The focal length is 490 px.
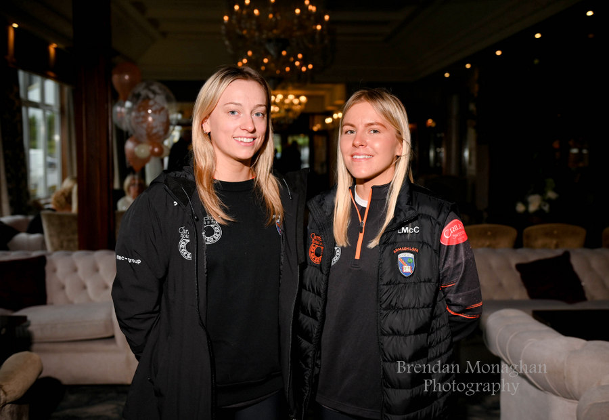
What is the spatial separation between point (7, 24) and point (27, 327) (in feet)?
15.8

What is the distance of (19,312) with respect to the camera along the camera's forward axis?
11.5 ft

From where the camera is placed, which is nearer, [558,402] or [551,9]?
[558,402]

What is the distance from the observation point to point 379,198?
5.50 feet

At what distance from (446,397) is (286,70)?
753 cm

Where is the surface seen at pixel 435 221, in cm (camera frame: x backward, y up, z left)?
(-157, -4, -42)

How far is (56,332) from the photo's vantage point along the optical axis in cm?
329

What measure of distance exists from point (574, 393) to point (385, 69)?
10.6m

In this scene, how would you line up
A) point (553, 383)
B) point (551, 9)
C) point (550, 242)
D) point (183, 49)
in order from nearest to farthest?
point (553, 383)
point (550, 242)
point (551, 9)
point (183, 49)

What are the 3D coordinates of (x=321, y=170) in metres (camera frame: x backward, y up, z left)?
(-15.50, 1.26, -0.53)

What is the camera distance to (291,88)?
1205 cm

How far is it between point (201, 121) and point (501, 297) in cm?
312

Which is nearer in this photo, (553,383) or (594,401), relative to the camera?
(594,401)

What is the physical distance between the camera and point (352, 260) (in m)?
1.60

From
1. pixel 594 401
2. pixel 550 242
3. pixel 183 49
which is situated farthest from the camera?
pixel 183 49

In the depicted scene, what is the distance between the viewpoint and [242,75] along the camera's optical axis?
1553 mm

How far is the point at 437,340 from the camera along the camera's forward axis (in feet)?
5.20

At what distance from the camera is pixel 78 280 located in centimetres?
383

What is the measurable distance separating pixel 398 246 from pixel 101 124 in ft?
12.6

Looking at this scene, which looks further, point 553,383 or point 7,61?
point 7,61

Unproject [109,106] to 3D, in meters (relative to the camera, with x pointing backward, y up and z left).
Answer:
(-4.64, 0.99, 1.86)

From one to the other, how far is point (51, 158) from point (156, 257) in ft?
31.6

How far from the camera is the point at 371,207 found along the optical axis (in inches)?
66.3
